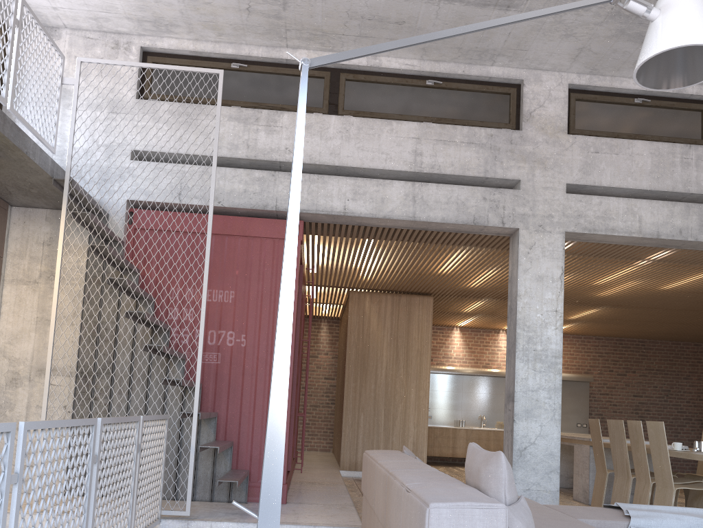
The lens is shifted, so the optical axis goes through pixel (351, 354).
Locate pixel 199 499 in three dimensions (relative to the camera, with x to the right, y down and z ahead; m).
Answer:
(-1.58, 1.50, 6.27)

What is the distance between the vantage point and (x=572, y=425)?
1420 cm

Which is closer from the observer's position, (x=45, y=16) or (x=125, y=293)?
(x=125, y=293)

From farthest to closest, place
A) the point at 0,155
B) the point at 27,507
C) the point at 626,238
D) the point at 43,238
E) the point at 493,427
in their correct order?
the point at 493,427, the point at 626,238, the point at 43,238, the point at 0,155, the point at 27,507

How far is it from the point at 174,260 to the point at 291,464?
2.87m

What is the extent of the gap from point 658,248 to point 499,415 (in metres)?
7.38

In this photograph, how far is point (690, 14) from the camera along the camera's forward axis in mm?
3066

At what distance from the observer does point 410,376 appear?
1046 centimetres

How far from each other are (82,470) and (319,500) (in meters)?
3.68

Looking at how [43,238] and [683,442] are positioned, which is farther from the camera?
[683,442]

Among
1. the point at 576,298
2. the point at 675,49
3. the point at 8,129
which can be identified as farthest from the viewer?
the point at 576,298

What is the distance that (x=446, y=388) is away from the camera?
1408 centimetres

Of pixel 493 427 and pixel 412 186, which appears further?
pixel 493 427

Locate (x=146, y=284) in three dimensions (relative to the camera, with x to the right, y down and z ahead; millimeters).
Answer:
(-2226, -765, 6538)

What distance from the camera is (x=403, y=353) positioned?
10.5 metres

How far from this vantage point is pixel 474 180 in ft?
22.6

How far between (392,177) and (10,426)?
17.5ft

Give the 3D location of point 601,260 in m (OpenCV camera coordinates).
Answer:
(3.27, -1.24, 7.89)

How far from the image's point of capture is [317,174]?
22.8ft

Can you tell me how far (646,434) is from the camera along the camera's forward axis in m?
14.7

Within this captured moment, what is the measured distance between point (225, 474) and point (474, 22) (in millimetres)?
5301

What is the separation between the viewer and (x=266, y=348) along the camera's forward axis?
21.5ft

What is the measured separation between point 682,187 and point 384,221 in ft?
11.3
